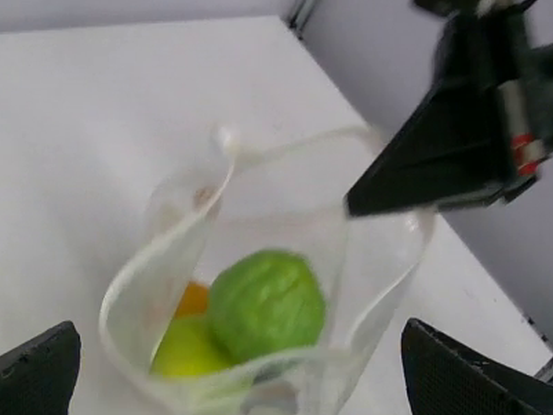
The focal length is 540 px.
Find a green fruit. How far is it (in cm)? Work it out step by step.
Position in the image: (265, 309)
Edge pixels: (252, 254), (276, 350)
Apparent size = sqrt((276 - 252)^2 + (350 - 254)^2) = 99 px
Actual size ≈ 6.5 cm
Depth = focal length * actual size / apparent size = 540 * 6.5 / 99 = 35.5 cm
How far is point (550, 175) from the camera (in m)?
0.733
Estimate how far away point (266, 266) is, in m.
0.346
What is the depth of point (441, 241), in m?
0.778
